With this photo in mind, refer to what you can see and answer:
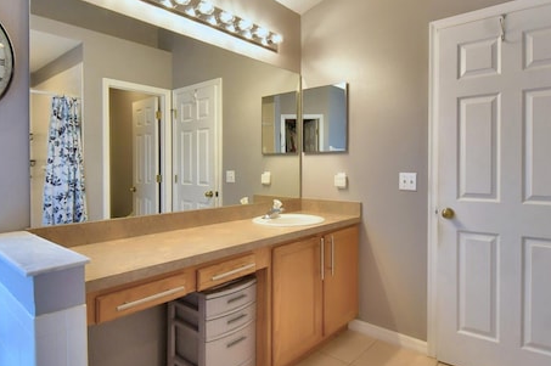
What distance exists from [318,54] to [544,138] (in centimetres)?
163

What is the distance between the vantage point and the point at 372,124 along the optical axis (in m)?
2.33

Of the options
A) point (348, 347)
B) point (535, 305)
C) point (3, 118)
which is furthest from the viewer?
point (348, 347)

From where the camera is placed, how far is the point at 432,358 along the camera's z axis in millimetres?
2111

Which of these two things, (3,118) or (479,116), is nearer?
(3,118)

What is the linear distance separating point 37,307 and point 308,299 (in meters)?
1.42

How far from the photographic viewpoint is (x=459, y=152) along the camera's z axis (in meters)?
1.94

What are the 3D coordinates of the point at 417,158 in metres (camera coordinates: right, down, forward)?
(0.92, -0.16, 2.12)

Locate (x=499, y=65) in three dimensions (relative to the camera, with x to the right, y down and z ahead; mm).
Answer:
(1242, -654, 1778)

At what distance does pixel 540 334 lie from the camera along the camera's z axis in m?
1.74

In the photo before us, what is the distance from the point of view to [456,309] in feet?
6.56

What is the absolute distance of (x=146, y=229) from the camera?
1861mm

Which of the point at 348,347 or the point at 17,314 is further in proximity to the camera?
the point at 348,347

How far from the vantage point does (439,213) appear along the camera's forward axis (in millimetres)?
2038

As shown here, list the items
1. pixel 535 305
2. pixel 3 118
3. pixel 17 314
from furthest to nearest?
pixel 535 305
pixel 3 118
pixel 17 314

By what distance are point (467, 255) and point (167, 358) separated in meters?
1.79

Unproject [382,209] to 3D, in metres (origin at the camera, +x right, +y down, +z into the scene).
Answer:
(0.75, 0.18, 2.31)

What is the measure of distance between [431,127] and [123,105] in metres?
1.75

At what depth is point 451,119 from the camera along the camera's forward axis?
1952mm

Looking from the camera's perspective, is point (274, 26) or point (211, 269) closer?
point (211, 269)

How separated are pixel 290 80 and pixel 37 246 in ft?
6.55

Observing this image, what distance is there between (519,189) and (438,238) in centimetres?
53

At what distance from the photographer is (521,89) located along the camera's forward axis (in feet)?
5.63
